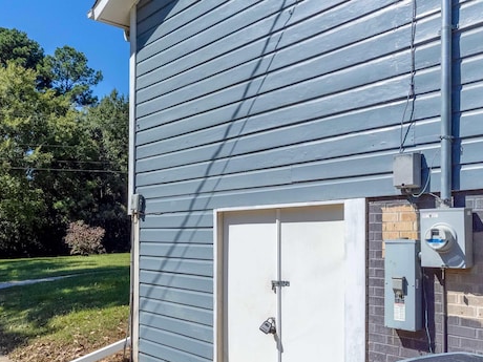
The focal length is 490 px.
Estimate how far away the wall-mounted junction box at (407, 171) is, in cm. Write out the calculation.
Opposite edges: (407, 152), (407, 189)
Real size ~ 24.6 cm
Apparent size = 189 - 152 = 37 px
Distance from the camera = focal length * real size / apparent size = 490 * 24.6 / 37 = 325.8 cm
